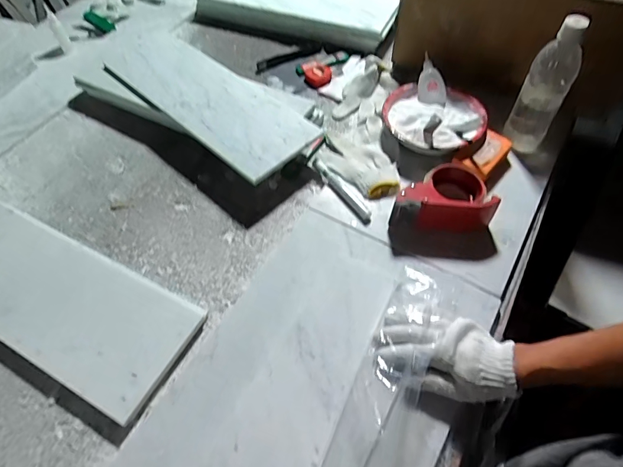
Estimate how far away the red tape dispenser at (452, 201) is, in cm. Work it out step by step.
Opposite edges: (400, 191), (500, 203)
Physical size parallel to the image plane: about 15.0 cm
Apparent size = sqrt((500 - 400)^2 + (203 - 191)^2) = 101 px
Focal length: about 420 px
Distance = focal length * physical size / apparent size = 420 * 15.0 / 101 = 62.4 cm
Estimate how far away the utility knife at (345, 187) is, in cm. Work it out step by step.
Opposite edges: (314, 158), (371, 220)
Physical size parallel to the image plane: about 13.5 cm
Apparent size = sqrt((371 - 314)^2 + (220 - 158)^2) = 84 px
Distance = focal length * physical size / apparent size = 420 * 13.5 / 84 = 67.5 cm
